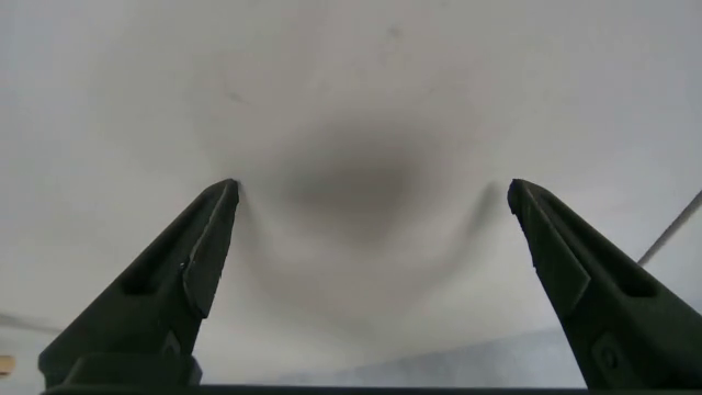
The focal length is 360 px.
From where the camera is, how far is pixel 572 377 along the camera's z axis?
1.772 ft

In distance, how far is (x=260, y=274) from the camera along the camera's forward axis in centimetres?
23.5

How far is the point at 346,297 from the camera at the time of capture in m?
0.278

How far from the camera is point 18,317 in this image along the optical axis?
23.1cm

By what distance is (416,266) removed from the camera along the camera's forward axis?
239 mm

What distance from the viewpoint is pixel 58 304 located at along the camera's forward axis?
0.728 ft

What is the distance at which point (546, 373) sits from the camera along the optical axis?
0.557m

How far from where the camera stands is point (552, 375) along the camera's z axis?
555mm
